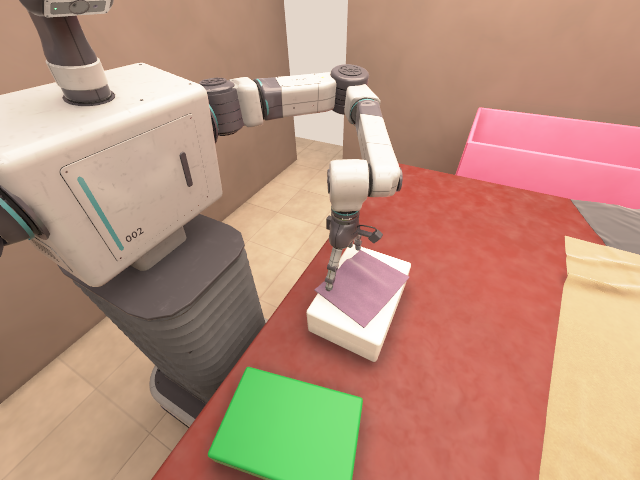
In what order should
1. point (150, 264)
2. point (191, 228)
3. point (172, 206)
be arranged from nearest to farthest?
point (172, 206) < point (150, 264) < point (191, 228)

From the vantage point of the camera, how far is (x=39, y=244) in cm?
47.6

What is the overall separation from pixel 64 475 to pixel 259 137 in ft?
7.228

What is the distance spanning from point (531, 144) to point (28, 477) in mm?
2739

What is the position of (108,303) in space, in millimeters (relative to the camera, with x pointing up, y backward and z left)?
(-150, -661, 500)

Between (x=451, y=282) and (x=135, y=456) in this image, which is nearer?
(x=451, y=282)

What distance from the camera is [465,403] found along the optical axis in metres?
0.576

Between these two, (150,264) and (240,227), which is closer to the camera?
(150,264)

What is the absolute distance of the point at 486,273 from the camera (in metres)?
0.825

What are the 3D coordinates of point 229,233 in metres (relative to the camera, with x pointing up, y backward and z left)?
(0.018, -0.764, 0.247)

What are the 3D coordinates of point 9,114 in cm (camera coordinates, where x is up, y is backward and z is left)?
(17.2, -38.3, 42.5)

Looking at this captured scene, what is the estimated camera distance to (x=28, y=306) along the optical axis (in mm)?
1259

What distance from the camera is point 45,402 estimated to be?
1277mm

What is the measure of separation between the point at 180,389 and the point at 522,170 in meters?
1.652

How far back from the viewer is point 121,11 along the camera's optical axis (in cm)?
123.4

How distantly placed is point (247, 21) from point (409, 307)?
209.5cm

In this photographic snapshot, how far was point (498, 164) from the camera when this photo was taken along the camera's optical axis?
122.8 centimetres

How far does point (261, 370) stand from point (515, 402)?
528 millimetres

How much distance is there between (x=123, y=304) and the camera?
60.0 centimetres

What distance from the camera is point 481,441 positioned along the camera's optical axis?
1.732 feet

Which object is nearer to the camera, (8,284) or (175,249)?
(175,249)

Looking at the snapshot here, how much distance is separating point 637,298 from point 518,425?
542 mm

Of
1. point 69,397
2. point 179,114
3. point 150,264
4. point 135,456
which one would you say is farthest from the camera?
point 69,397
